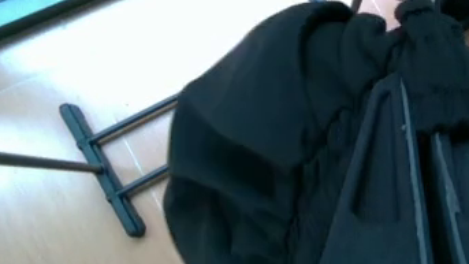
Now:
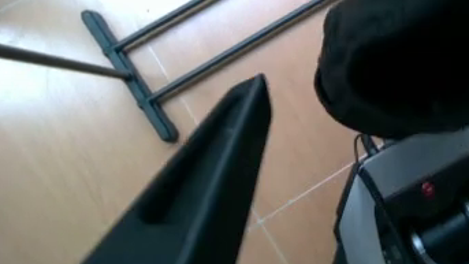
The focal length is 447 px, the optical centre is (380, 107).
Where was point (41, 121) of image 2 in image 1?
[2, 213]
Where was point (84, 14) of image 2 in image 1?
[62, 107]
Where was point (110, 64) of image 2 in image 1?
[82, 158]
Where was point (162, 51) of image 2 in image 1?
[137, 144]
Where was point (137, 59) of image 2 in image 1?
[111, 152]
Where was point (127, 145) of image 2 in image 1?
[90, 239]
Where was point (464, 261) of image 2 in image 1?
out of view
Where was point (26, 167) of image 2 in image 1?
out of view
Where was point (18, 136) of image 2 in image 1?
out of view
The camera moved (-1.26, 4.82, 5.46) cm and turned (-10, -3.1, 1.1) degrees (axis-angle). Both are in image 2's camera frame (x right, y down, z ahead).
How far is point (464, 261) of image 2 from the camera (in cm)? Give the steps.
Same point in image 1: out of view, so can't triangulate
Depth by eye ~ 103.8 cm
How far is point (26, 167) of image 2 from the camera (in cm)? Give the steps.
Same point in image 1: out of view, so can't triangulate
Depth by eye ~ 114.9 cm
